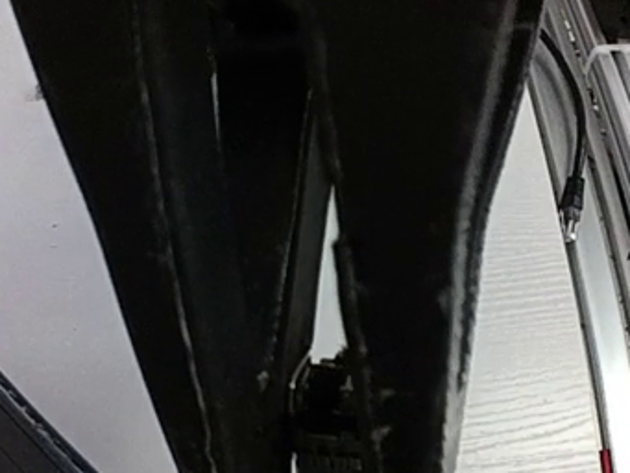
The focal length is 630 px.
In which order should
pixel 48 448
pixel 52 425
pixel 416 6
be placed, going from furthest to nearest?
1. pixel 52 425
2. pixel 48 448
3. pixel 416 6

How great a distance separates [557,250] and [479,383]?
0.092 m

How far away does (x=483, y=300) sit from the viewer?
340 millimetres

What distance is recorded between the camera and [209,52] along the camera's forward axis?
5.3 centimetres

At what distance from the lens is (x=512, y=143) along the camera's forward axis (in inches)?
14.96

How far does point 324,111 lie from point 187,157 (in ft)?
0.042

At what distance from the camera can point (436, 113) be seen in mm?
42

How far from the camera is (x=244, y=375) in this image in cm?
6.2

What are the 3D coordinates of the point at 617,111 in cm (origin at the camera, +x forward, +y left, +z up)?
(37.2, -19.7, 8.1)

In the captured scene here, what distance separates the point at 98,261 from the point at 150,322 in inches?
13.23

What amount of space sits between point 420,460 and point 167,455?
0.294m

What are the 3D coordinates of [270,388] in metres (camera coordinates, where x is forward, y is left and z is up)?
(0.069, 0.005, -0.017)

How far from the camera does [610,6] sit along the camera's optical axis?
40.1 cm

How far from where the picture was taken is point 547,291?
338 mm

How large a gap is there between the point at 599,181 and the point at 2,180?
395 mm

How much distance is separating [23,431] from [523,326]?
10.62 inches

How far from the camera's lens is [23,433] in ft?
0.931

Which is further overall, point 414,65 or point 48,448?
point 48,448

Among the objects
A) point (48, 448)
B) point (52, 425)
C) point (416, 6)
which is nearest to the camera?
point (416, 6)

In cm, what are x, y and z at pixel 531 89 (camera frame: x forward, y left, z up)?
(40.0, -14.6, 9.9)

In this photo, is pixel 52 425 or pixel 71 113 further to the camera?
pixel 52 425

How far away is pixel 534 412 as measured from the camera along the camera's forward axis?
31.1 cm

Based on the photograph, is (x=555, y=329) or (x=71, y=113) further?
(x=555, y=329)
